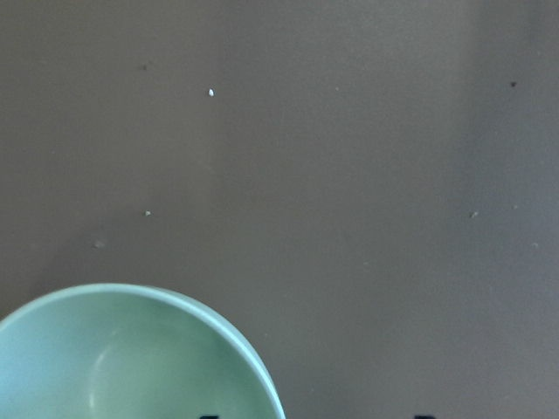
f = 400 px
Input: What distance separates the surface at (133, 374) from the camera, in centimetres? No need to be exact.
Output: 19 centimetres
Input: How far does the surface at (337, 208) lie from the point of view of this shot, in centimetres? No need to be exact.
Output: 19 centimetres
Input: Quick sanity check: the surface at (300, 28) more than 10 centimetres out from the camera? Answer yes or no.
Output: yes
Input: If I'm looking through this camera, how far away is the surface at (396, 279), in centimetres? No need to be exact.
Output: 19 centimetres
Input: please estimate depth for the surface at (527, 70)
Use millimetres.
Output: 190 millimetres
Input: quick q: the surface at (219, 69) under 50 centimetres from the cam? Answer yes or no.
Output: yes
